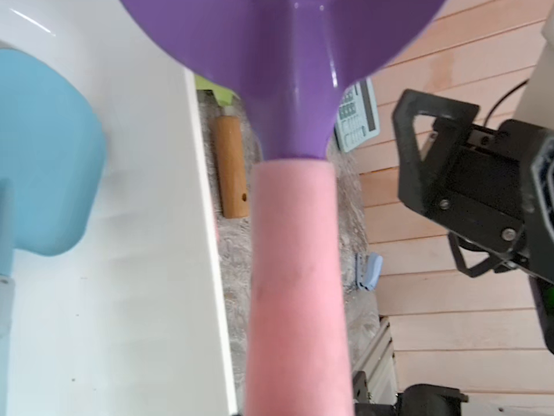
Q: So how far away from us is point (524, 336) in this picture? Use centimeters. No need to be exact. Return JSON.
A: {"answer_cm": 67}
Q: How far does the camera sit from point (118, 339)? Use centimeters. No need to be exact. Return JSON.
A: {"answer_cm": 22}
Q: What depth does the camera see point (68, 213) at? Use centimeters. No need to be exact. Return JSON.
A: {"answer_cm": 20}
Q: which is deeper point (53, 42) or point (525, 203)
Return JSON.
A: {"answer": "point (53, 42)"}
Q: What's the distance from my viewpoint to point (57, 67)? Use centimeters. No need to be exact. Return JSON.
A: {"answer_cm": 22}
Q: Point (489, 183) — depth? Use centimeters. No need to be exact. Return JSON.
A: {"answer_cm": 21}
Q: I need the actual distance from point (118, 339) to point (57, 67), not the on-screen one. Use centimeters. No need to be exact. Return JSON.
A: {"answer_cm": 14}
